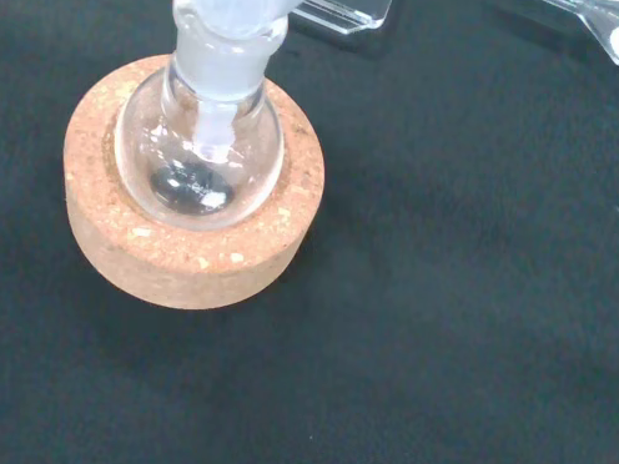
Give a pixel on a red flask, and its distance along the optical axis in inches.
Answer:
I'd need a view that shows the red flask, and this one doesn't.
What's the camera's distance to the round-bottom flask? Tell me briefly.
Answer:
Its depth is about 8.3 inches.
